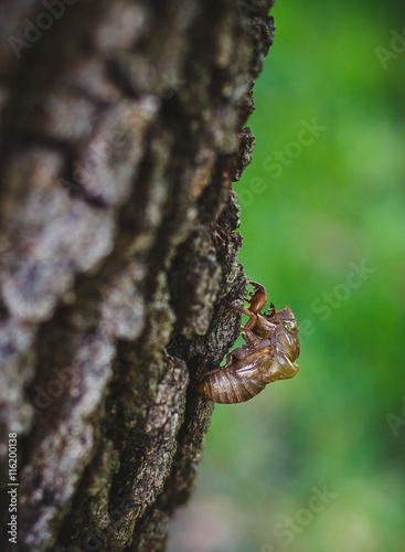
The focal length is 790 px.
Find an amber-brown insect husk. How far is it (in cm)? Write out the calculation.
Position in the image: (255, 353)
Endpoints: (222, 402), (287, 307)
Size in the image = √((287 - 222)² + (402 - 307)²) = 115 px
True size ≈ 2.4 cm
Distance = focal length · true size / size in the image = 790 · 2.4 / 115 = 16.5 cm
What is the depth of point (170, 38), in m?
0.110
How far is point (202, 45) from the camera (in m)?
0.113
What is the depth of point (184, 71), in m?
0.113
